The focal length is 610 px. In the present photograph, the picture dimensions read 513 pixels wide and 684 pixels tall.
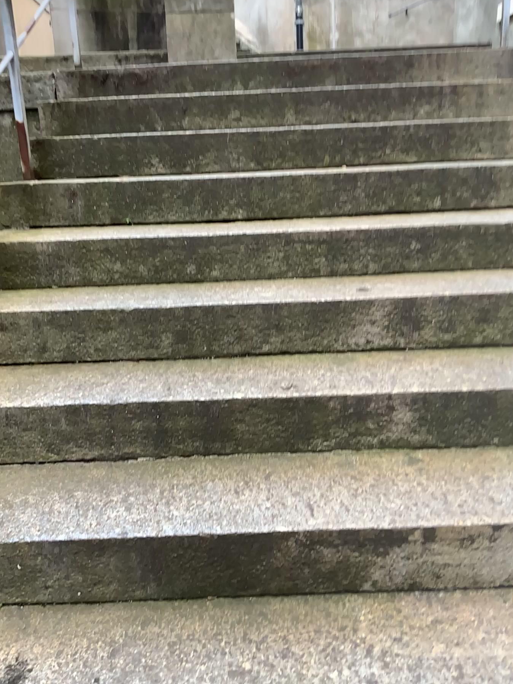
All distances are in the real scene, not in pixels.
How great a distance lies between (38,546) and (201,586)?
13.9 inches

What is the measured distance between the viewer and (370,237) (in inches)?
86.2

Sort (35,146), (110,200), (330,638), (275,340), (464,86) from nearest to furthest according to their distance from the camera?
1. (330,638)
2. (275,340)
3. (110,200)
4. (35,146)
5. (464,86)

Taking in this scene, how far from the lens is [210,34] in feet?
14.4

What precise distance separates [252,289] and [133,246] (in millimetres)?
476

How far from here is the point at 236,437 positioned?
154 cm

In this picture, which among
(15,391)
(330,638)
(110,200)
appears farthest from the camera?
(110,200)

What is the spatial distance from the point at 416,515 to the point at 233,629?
442 mm

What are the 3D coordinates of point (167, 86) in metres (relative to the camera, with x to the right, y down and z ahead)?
(-0.42, -1.22, 2.90)

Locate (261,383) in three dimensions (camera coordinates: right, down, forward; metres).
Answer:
(0.01, 0.11, 1.62)

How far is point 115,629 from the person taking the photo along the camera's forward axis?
1.23 metres

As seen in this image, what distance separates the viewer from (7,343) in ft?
5.89

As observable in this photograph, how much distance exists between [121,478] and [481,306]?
1135 mm

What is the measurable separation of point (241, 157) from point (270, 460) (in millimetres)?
1500

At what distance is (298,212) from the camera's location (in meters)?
2.32

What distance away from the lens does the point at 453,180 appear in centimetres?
242

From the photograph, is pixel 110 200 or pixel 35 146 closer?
pixel 110 200

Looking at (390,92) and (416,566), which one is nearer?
(416,566)

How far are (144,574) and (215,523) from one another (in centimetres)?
19

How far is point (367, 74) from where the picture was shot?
2.90 m

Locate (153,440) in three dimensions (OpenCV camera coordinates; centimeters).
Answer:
(-26, 25, 154)

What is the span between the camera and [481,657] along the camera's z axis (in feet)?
3.68

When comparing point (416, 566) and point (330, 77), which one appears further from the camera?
point (330, 77)
